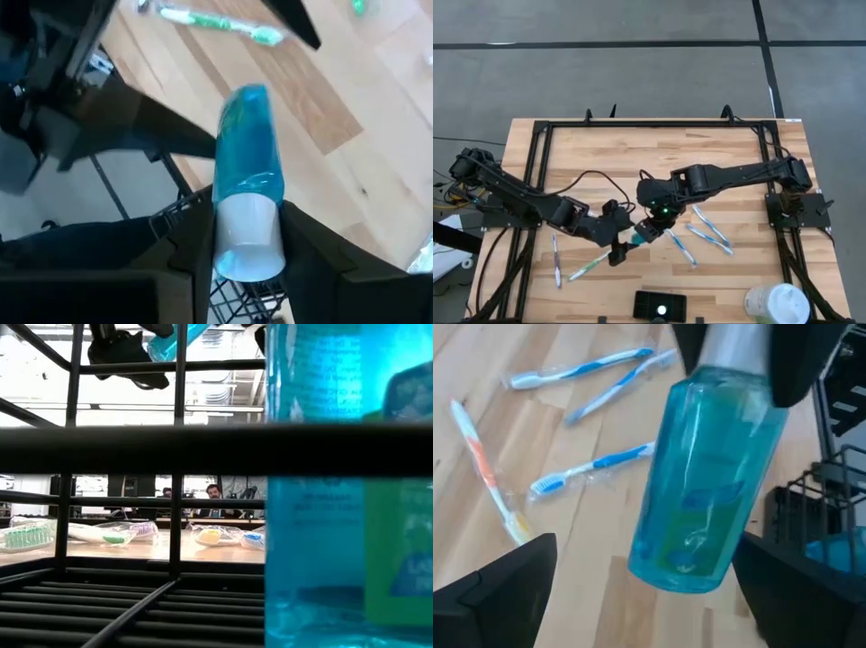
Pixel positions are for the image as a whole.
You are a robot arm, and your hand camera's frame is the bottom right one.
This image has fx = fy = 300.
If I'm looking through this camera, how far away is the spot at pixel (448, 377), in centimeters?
That's 30.5 centimeters.
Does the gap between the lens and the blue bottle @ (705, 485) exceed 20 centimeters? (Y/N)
N
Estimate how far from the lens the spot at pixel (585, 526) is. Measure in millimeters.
275 millimeters, roughly.
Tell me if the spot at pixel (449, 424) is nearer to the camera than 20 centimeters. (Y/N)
N
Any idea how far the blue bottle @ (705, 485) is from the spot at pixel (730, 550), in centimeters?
2.5 centimeters
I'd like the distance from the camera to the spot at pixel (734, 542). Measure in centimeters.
Estimated at 9.7 centimeters.
